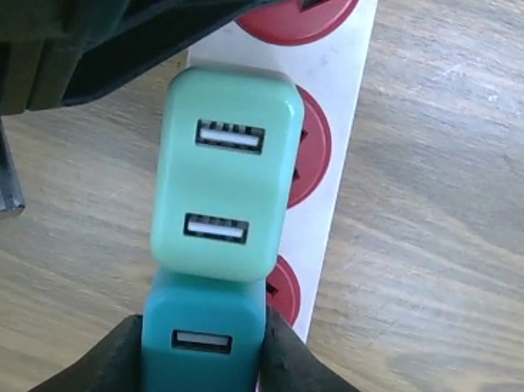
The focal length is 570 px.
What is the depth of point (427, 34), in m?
0.17
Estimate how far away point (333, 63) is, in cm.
14.4
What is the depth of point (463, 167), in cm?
17.7
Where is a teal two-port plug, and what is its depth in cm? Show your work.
Pixel: (202, 338)
Opposite edges: (141, 356), (256, 370)
Apparent span = sqrt((256 - 141)**2 + (370 - 356)**2) = 116 px
Actual span ~ 2.5 cm
Depth = focal length * actual span / apparent span = 570 * 2.5 / 116 = 12.3 cm
